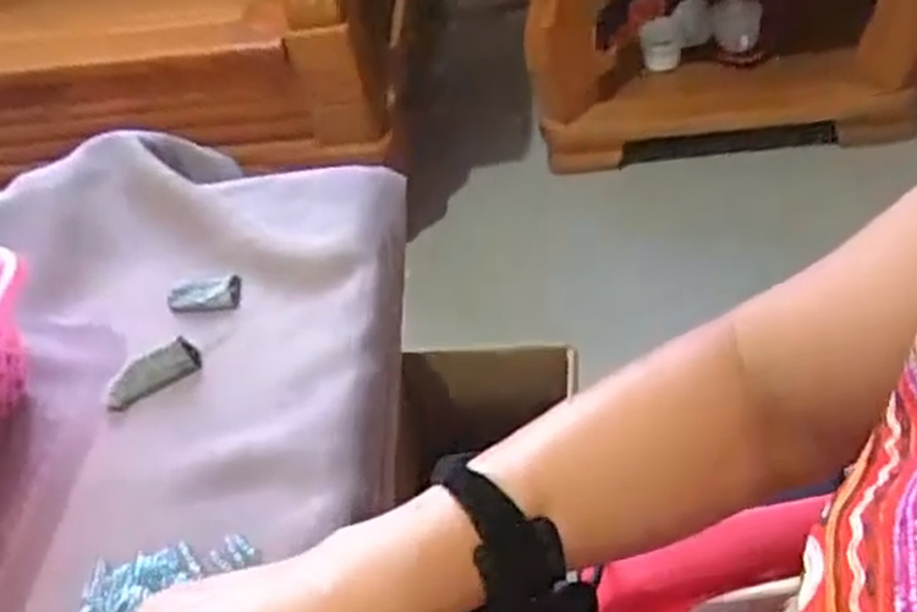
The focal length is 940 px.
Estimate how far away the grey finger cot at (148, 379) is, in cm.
55.4
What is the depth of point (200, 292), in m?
0.589
